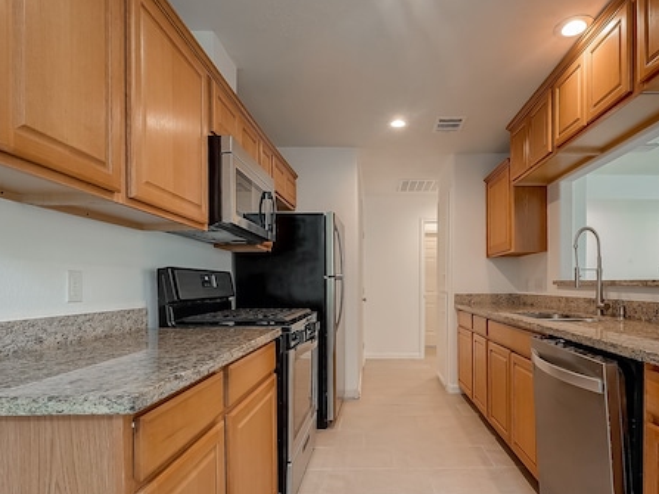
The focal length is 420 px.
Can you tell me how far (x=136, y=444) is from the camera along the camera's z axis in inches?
35.2

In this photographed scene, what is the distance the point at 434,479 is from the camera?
2299mm

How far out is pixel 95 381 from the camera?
968 mm

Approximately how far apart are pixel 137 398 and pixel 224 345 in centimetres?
61

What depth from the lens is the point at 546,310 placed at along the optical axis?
3.25 meters

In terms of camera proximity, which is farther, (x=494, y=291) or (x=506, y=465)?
(x=494, y=291)

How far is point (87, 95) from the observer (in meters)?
1.22

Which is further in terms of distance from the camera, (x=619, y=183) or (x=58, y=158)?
(x=619, y=183)

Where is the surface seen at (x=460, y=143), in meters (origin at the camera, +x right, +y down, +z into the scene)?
(1.25, -0.97, 3.88)

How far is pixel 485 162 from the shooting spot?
13.7 feet

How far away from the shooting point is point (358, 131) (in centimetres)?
367

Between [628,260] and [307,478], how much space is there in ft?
7.92

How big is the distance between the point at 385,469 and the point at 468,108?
254 cm

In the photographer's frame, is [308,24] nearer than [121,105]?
No

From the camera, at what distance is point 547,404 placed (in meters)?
1.76

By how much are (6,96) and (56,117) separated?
0.48 ft

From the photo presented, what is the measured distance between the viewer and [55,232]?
61.4 inches

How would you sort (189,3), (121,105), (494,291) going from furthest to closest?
(494,291) → (189,3) → (121,105)

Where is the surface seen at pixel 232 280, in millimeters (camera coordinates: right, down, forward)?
(-686, 249, 3139)

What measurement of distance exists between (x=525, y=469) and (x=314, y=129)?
2949 mm

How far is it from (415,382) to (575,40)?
3.60 m

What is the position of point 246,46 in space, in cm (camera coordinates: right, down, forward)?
(-44, -110, 241)

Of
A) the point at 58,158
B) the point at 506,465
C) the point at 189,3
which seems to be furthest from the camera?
the point at 506,465
